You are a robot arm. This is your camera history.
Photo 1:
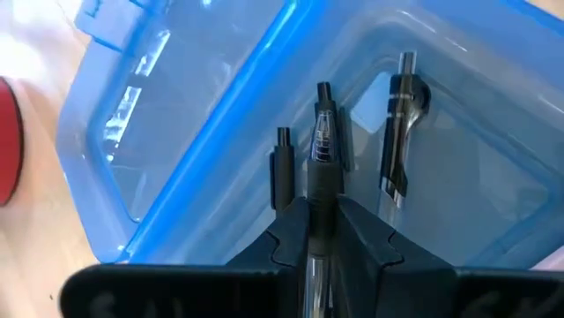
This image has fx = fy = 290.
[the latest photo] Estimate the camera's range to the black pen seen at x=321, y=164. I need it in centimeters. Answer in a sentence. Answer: The camera is separated from the black pen seen at x=321, y=164 by 10.1 centimeters.
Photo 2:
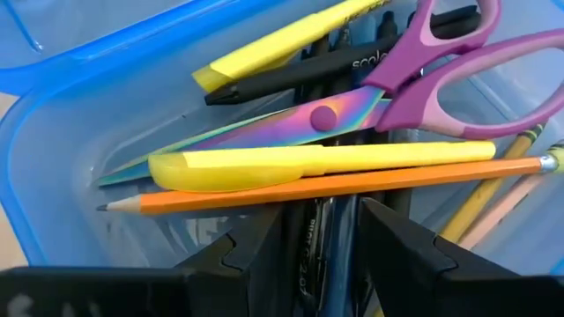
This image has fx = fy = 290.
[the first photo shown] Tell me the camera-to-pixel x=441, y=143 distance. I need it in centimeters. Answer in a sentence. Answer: The z-distance from the camera to pixel x=441, y=143 is 11.1 centimeters.
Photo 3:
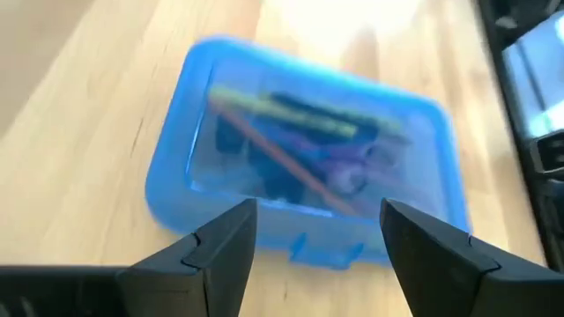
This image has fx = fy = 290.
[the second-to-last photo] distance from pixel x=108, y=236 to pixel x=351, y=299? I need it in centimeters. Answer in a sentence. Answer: A string stretched from pixel x=108, y=236 to pixel x=351, y=299 would measure 9.7 centimeters.
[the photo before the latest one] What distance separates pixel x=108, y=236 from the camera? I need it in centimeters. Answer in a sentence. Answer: In camera coordinates, pixel x=108, y=236 has a depth of 11.1 centimeters.
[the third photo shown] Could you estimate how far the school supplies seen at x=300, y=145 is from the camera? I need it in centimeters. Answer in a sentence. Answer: The range from the camera to the school supplies seen at x=300, y=145 is 23.2 centimeters.
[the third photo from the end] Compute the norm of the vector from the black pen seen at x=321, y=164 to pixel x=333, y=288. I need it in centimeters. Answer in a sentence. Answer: Taking depth into account, the black pen seen at x=321, y=164 and pixel x=333, y=288 are 4.4 centimeters apart.
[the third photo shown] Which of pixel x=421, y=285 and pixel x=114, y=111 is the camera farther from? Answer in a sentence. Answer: Of pixel x=421, y=285 and pixel x=114, y=111, the one farther from the camera is pixel x=114, y=111.
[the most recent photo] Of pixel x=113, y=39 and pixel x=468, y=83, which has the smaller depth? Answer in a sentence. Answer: The nearer to the camera, of pixel x=113, y=39 and pixel x=468, y=83, is pixel x=113, y=39.
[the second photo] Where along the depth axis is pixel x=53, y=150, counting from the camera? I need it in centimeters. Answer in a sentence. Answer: Relative to the camera, pixel x=53, y=150 sits at a depth of 11.0 centimeters.
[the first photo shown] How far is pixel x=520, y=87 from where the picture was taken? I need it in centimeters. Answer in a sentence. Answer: From where the picture was taken, pixel x=520, y=87 is about 10.1 centimeters away.
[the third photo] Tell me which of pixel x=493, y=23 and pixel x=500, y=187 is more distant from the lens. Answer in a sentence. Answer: In terms of distance to the camera, between pixel x=493, y=23 and pixel x=500, y=187 the larger belongs to pixel x=493, y=23.
